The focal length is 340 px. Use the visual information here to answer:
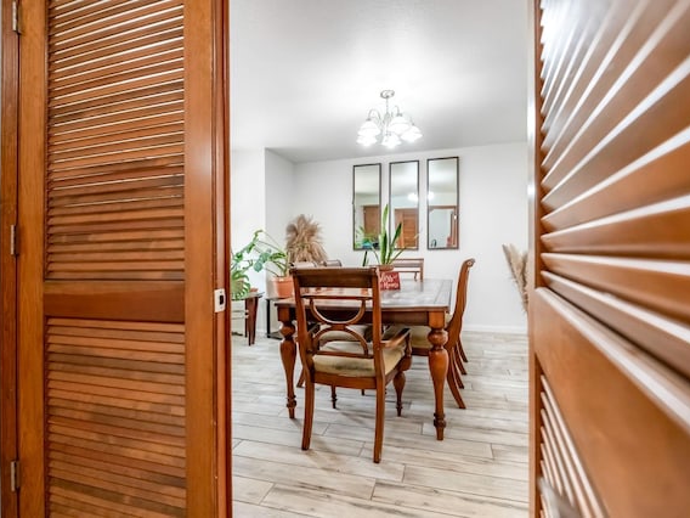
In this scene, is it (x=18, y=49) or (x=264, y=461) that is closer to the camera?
(x=18, y=49)

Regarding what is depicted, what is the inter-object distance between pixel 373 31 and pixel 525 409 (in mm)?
2597

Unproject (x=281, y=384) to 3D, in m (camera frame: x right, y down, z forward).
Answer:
(-0.53, 1.04, 2.83)

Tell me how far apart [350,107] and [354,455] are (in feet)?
9.31

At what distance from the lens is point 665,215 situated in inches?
9.5

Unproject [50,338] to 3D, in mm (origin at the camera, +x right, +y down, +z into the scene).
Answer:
(-966, 260, 1098)

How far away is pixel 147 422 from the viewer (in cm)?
101

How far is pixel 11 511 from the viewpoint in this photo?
111 cm

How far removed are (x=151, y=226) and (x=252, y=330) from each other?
10.9 ft

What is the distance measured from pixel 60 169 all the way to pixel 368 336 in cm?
189

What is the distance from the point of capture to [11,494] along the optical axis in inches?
43.7

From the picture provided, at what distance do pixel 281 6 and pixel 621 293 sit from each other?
2.22 metres

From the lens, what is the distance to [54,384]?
110cm

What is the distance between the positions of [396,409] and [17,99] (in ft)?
7.86

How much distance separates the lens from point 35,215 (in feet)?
3.60

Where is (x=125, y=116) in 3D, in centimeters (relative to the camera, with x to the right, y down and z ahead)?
(-67, -44, 103)

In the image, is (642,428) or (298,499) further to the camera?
(298,499)

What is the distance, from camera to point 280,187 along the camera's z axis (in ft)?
15.9

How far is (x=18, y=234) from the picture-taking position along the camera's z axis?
111 centimetres

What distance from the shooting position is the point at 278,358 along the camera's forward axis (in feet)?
11.8

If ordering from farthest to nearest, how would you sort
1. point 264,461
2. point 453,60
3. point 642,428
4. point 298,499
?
1. point 453,60
2. point 264,461
3. point 298,499
4. point 642,428

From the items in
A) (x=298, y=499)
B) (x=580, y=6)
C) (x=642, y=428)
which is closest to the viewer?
(x=642, y=428)

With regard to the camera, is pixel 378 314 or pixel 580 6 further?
pixel 378 314
